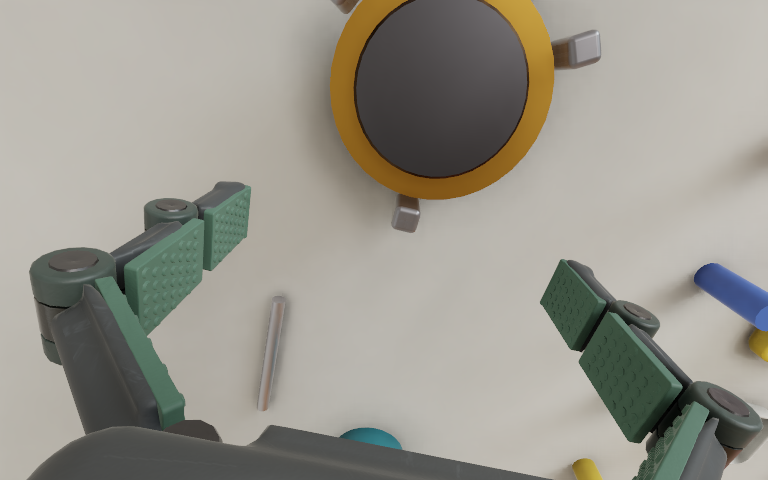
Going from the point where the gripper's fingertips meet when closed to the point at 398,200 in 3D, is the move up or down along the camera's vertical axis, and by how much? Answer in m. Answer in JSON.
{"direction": "up", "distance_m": 0.025}

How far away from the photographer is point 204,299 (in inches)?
11.40

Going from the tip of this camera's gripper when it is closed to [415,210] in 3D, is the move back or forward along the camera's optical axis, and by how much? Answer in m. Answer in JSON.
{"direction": "forward", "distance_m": 0.027}

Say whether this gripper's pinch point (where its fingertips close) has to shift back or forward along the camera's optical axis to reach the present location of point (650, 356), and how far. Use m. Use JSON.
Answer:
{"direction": "back", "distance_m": 0.058}

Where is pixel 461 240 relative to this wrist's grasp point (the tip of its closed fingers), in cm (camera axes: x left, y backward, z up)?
(-4.5, -9.1, 0.3)

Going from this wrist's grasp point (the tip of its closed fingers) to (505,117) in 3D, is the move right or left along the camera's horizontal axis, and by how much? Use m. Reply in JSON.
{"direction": "right", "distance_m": 0.050}

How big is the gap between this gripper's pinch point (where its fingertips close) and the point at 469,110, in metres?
0.074

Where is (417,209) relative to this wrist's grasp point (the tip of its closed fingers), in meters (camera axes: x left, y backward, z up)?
(-0.009, -0.028, 0.019)

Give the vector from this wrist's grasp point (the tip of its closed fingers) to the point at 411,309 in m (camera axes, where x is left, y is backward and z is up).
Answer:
(-0.012, -0.115, -0.049)

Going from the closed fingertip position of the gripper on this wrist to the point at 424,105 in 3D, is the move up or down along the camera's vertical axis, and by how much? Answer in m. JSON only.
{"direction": "up", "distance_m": 0.068}

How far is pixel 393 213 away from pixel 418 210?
1.4 centimetres

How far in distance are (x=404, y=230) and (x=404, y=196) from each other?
0.024 m

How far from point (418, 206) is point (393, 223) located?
0.67 inches

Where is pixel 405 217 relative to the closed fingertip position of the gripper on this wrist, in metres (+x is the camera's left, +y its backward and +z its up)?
(-0.003, -0.027, 0.015)

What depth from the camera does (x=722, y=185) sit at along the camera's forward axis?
23.9 cm

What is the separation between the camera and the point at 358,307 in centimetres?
28.6

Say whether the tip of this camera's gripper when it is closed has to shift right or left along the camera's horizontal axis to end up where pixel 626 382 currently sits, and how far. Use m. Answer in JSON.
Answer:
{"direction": "right", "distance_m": 0.067}

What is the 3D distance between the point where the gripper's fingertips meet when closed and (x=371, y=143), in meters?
0.057

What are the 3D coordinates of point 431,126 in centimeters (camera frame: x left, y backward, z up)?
(-2.3, -18.5, 5.5)

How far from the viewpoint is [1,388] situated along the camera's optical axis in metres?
0.335
